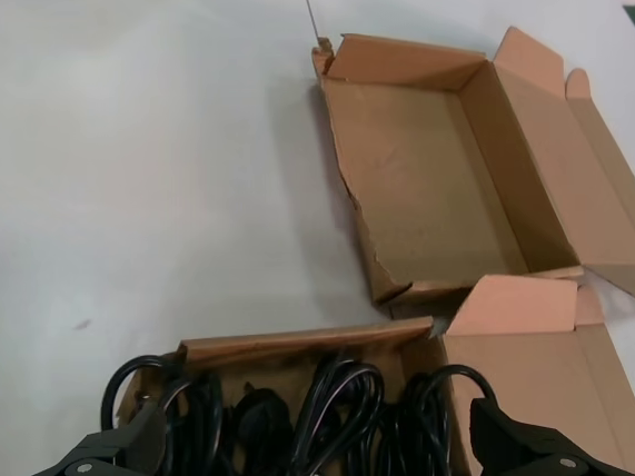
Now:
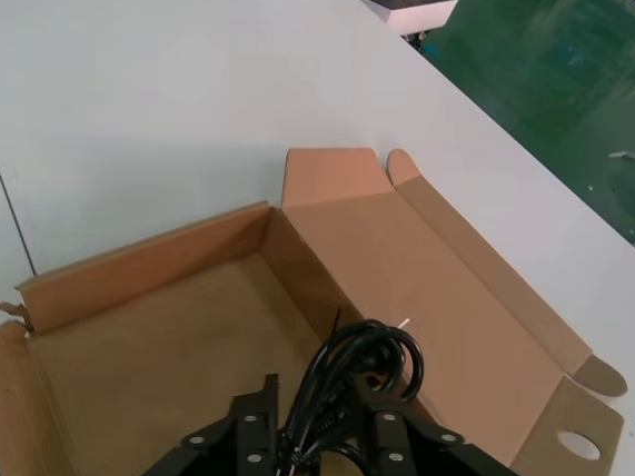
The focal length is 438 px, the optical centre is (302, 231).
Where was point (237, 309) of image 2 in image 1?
[437, 120]
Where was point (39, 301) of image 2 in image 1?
[343, 53]
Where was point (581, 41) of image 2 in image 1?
out of view
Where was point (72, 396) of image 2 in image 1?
[339, 118]
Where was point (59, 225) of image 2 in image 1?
[339, 26]
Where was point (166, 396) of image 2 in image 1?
[387, 143]
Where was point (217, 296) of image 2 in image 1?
[427, 107]
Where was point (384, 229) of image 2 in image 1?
[551, 115]
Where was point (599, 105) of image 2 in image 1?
out of view
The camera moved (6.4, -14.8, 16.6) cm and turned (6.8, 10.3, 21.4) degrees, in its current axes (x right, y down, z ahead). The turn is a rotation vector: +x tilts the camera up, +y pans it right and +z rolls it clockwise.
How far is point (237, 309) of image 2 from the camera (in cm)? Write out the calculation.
Same point in image 1: (437, 120)
Lens distortion: small
Without the rotation = (437, 120) rotated by (-6.8, -10.3, -21.4) degrees = (317, 150)
Shift in y = 150 - 309 = -159 px
Pixels from centre = 150 - 231 = -81 px
Depth = (focal length * move down - pixels from centre * move ahead) / shift = (438 * (-14.8) - (-81) * 16.6) / (-159) = (-6482.4 - (-1344.6)) / (-159) = -5137.8 / (-159) = 32.3 cm
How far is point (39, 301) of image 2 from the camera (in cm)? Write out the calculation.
Same point in image 1: (343, 53)
Lens distortion: small
Without the rotation = (343, 53) rotated by (-6.8, -10.3, -21.4) degrees = (209, 120)
Shift in y = 120 - 301 = -181 px
Pixels from centre = 120 - 231 = -111 px
Depth = (focal length * move down - pixels from centre * move ahead) / shift = (438 * (-14.8) - (-111) * 16.6) / (-181) = (-6482.4 - (-1842.6)) / (-181) = -4639.8 / (-181) = 25.6 cm
